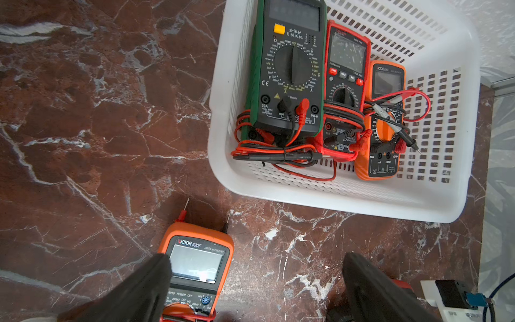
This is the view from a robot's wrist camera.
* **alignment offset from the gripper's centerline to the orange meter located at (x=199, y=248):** 6.4 cm left / 8.6 cm down
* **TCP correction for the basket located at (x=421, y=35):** 24.1 cm right / 12.1 cm up
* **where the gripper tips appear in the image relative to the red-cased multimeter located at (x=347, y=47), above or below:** below
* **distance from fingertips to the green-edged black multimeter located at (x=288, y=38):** 21.5 cm
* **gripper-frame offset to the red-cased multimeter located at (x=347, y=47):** 12.7 cm right / 10.5 cm up / 22.7 cm forward
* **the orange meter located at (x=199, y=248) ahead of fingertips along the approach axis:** 7.6 cm
